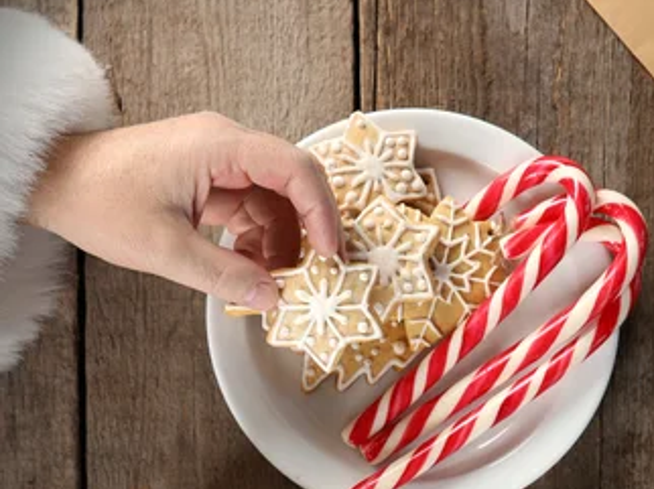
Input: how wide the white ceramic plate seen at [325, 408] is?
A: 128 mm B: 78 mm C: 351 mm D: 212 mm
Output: D
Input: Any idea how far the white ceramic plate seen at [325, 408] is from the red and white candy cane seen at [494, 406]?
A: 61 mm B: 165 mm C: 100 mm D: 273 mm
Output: C
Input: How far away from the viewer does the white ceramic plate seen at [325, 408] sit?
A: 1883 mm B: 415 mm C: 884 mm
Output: C
